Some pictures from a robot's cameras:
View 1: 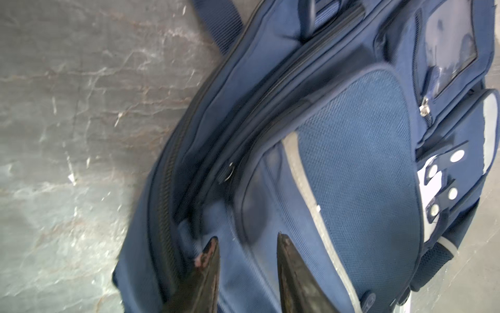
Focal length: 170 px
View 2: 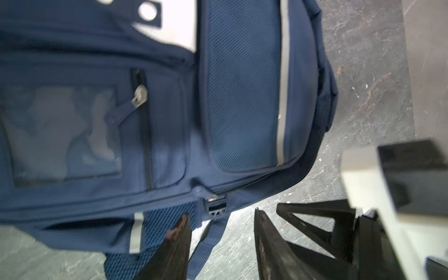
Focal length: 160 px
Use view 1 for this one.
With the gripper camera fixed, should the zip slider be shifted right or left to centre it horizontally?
left
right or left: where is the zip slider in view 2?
left
